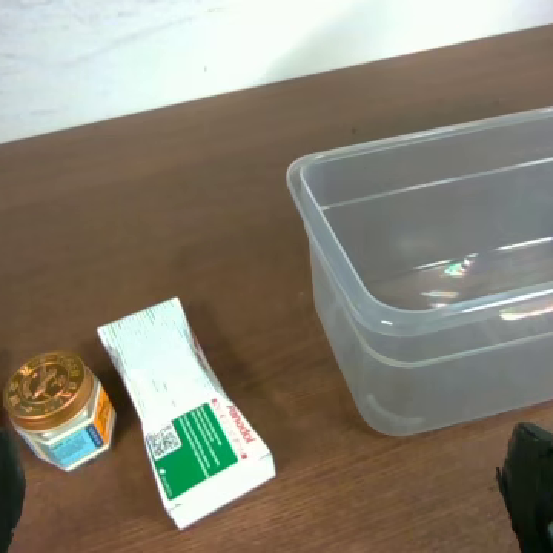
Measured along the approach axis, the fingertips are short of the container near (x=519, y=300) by 9.2 centimetres.
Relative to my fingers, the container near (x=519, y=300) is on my right.
